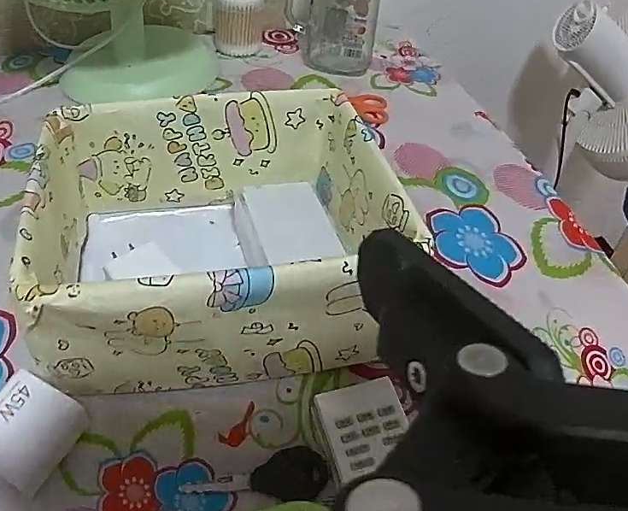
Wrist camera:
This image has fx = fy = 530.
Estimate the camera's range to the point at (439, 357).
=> 3 in
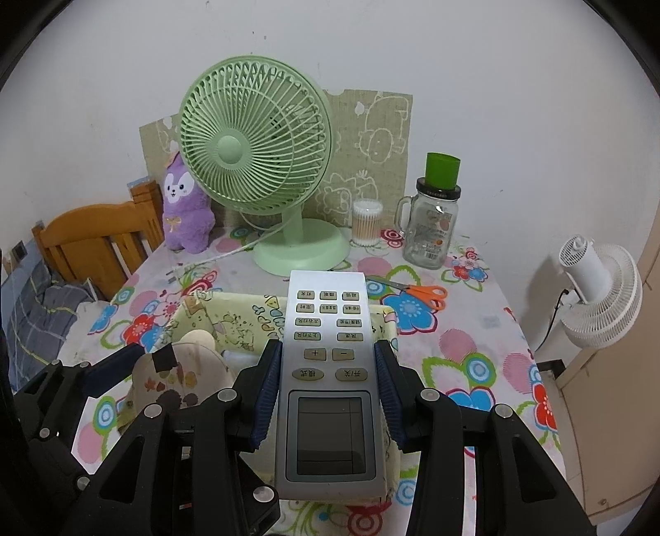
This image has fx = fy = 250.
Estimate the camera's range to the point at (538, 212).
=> 18 in
